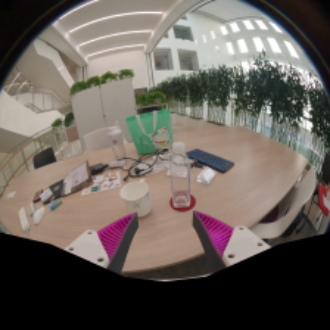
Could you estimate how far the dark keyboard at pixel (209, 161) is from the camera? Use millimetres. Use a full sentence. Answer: In this image, the depth of the dark keyboard at pixel (209, 161) is roughly 646 millimetres.
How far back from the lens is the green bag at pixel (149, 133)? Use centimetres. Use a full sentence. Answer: The distance between the lens and the green bag at pixel (149, 133) is 75.9 centimetres.
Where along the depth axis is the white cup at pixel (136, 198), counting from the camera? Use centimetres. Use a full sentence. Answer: The range from the camera to the white cup at pixel (136, 198) is 36.8 centimetres.
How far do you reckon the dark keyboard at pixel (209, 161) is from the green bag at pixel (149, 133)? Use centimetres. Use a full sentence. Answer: The dark keyboard at pixel (209, 161) and the green bag at pixel (149, 133) sit about 38.7 centimetres from each other.
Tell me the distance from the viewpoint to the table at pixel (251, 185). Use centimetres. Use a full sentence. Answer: The table at pixel (251, 185) appears at a camera distance of 45.4 centimetres.
